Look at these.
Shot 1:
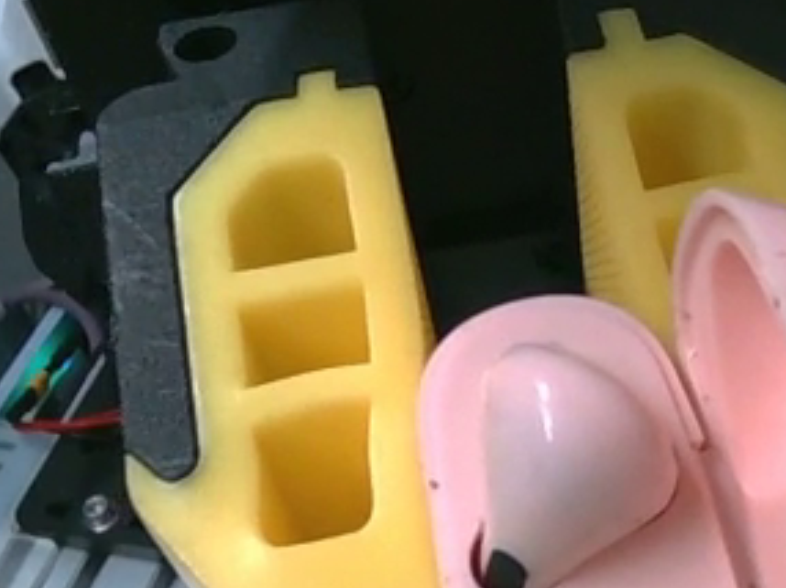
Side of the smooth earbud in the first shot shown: right.
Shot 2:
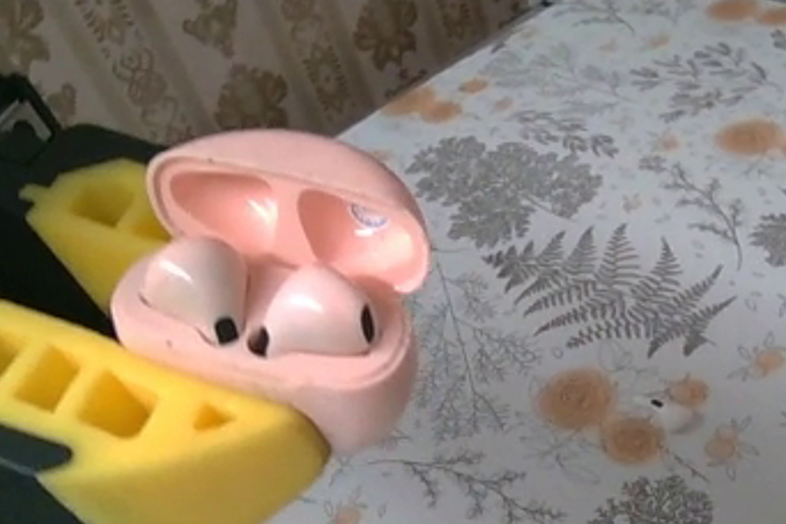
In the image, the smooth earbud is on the left.
